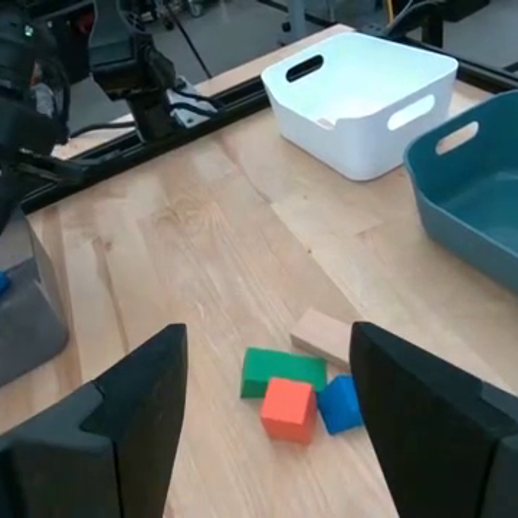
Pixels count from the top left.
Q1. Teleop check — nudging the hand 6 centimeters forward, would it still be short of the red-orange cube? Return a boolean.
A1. True

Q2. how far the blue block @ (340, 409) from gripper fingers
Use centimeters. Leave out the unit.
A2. 22.2

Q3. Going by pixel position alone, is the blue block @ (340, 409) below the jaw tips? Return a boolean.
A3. True

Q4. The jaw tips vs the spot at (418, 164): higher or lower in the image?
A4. Lower

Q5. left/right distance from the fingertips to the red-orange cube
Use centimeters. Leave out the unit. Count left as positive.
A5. -3.2

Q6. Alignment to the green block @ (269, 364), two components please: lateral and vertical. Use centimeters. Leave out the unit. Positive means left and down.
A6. -2.4, 13.6

